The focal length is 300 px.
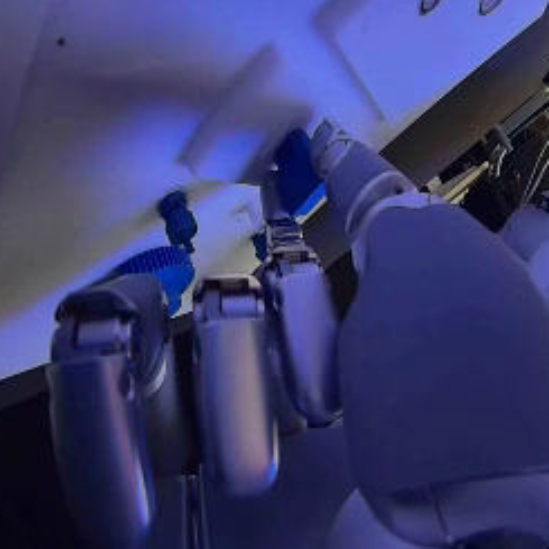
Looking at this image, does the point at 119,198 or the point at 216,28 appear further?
the point at 119,198

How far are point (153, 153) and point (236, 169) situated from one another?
37 millimetres

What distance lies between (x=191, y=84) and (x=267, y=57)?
0.026m

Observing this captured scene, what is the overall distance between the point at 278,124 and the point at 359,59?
0.038 metres

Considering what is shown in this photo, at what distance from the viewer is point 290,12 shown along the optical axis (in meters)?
0.079

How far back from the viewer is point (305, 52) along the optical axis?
0.321 ft

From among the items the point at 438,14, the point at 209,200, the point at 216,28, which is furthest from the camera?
the point at 209,200

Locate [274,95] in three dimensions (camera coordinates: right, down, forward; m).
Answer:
(-0.002, -0.050, 0.100)

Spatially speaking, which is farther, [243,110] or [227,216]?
[227,216]

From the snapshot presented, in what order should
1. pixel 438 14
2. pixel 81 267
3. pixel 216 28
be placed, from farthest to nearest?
1. pixel 81 267
2. pixel 438 14
3. pixel 216 28

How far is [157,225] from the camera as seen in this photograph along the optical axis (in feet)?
0.468

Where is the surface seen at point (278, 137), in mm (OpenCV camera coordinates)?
(1, -47, 125)

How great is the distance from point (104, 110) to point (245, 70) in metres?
0.045

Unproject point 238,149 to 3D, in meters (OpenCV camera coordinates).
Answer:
(-0.015, -0.039, 0.117)

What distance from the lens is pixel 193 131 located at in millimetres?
105

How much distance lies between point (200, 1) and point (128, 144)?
0.044 metres

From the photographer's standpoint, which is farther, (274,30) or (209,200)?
(209,200)

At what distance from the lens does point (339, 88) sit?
0.415 ft

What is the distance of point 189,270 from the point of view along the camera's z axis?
180 millimetres

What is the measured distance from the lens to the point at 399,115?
0.176m

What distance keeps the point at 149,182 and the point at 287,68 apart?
0.207 ft

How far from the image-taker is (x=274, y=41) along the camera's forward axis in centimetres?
8.7

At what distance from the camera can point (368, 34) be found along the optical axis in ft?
0.303
